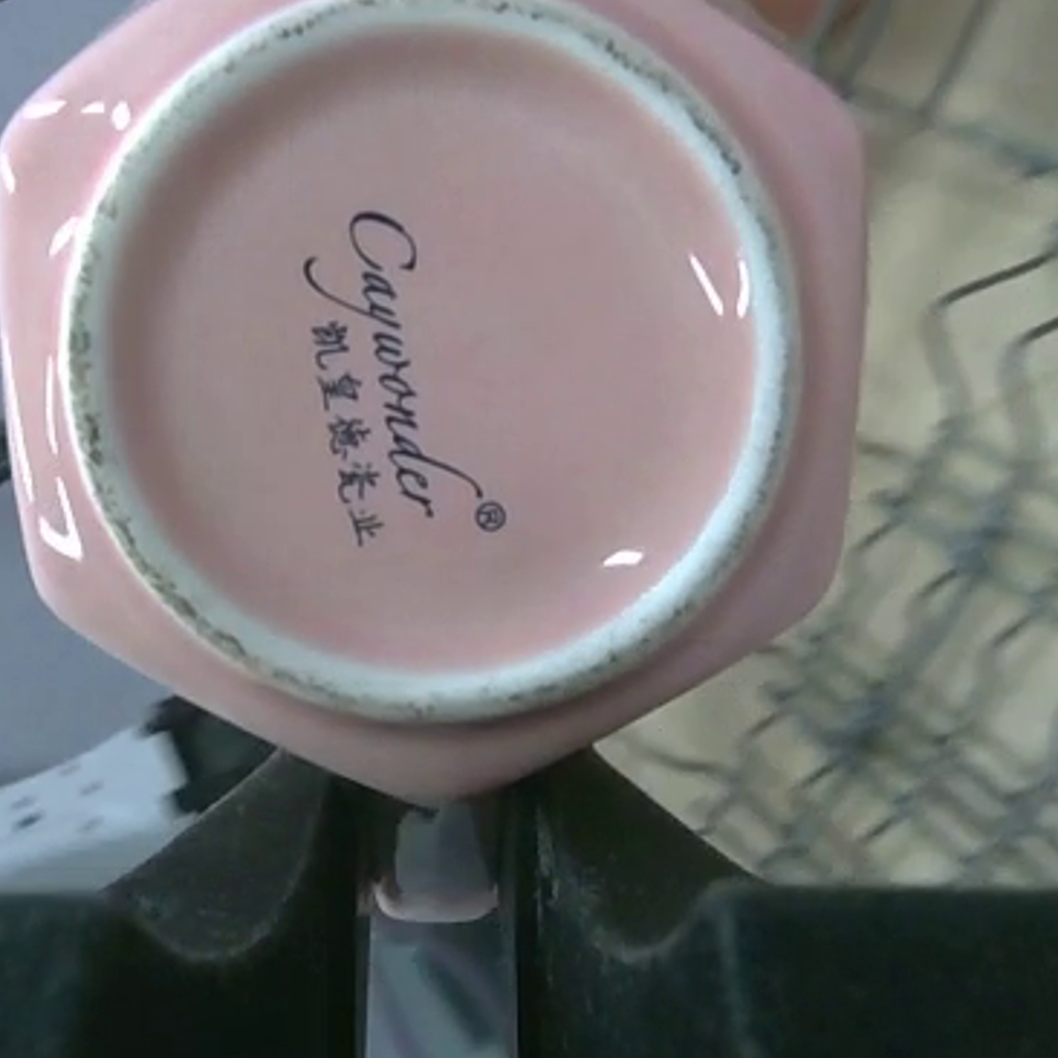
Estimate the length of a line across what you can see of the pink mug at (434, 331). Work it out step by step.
Actual size ~ 6.5 cm
Edges: (36, 583), (823, 86)
Size in pixels = sqrt((823 - 36)**2 + (583 - 86)**2) = 931 px
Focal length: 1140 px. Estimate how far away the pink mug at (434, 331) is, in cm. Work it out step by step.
Depth = focal length * actual size / size in pixels = 1140 * 6.5 / 931 = 8.0 cm
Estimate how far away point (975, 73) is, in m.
0.383
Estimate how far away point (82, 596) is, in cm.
8.2
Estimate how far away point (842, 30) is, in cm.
42.7
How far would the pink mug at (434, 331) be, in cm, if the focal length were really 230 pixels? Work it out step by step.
Depth = focal length * actual size / size in pixels = 230 * 6.5 / 931 = 1.6 cm
